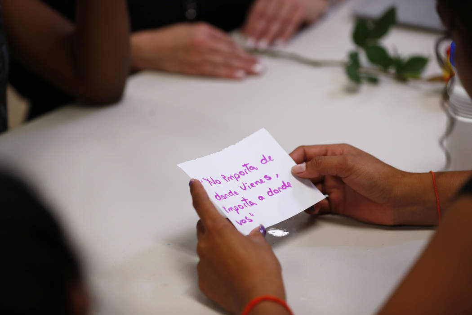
1. What's the distance to the red string bracelet at (436,196) from the camera position (centimeters)? Use a full sentence.
The red string bracelet at (436,196) sits 61.1 cm from the camera.
2. What's the distance to the plant stem from the camera position (centimeters)? Use a full sentence.
The plant stem sits 90.0 cm from the camera.
3. What's the distance to the spanish handwritten note from the camera position (centimeters)? Use a full sentence.
The spanish handwritten note sits 60.9 cm from the camera.
4. Roughly how long would you say the spanish handwritten note is (centimeters)? Use a full sentence.
Measured end to end, the spanish handwritten note is approximately 13.9 cm.
